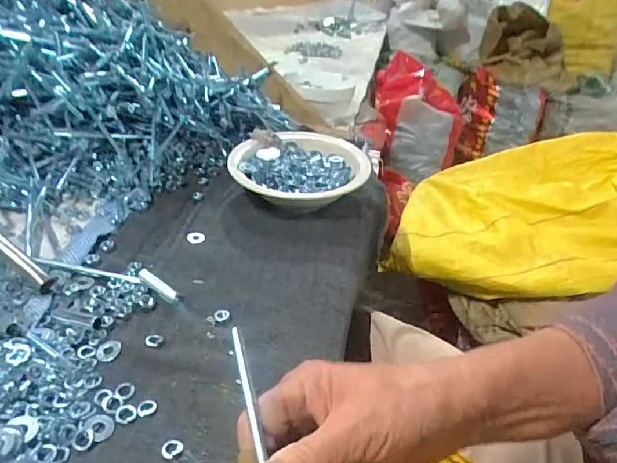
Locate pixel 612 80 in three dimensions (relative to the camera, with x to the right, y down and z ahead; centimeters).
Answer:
(118.5, -59.0, 179.3)

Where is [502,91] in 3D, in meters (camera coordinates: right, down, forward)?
(0.671, -0.484, 1.588)

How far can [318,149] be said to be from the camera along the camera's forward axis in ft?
2.07

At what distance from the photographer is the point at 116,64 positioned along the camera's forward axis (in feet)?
1.87

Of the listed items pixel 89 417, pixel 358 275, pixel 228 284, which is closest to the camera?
pixel 89 417

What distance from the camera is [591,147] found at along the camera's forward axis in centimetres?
81.0

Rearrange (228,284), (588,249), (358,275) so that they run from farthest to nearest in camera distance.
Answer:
(588,249), (358,275), (228,284)

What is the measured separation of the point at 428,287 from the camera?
0.81 m

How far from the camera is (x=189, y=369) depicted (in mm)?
355

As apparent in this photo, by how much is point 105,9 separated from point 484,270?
0.64 meters

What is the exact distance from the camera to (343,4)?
185.5 cm

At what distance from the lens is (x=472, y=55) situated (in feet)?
5.89

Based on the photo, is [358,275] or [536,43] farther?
[536,43]

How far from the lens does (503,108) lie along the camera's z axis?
61.70 inches

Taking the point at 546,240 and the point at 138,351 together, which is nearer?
the point at 138,351

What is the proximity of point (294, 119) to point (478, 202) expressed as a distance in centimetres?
33.6

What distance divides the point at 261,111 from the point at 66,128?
26.1 cm

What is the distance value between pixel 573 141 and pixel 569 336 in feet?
2.17

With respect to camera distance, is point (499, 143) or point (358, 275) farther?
point (499, 143)

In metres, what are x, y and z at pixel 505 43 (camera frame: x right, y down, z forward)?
(0.681, -0.651, 1.589)

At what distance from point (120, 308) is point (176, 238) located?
11.3 centimetres

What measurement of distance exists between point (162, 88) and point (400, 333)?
1.394 ft

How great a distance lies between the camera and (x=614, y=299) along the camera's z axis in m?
0.32
